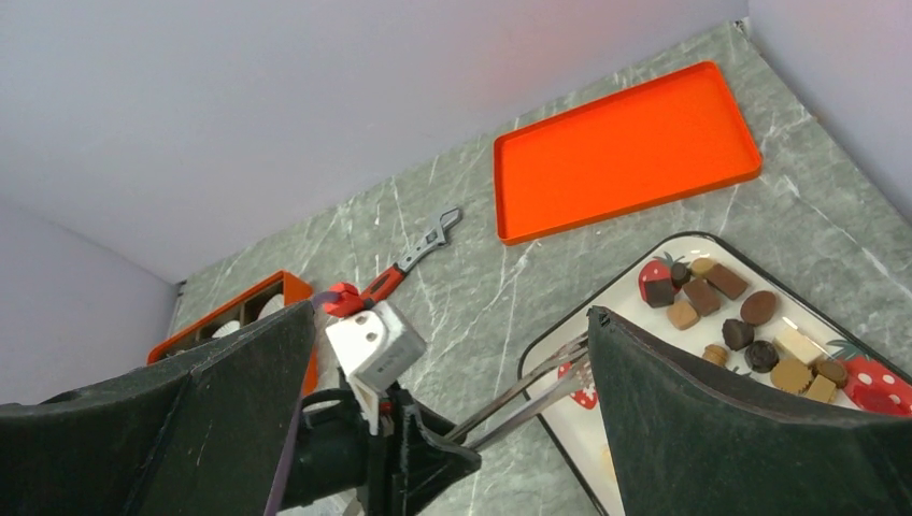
Q1. Quick one: left or right to back the gripper off from the chocolate @ (761, 355)?
A1. left

Q2. is the strawberry tray @ (879, 386) on the left or right of the robot's hand in this shot?
A2. right

Q3. Would moving the gripper ahead by 8 centimetres carry its fingertips past the chocolate @ (761, 355)?
A3. no

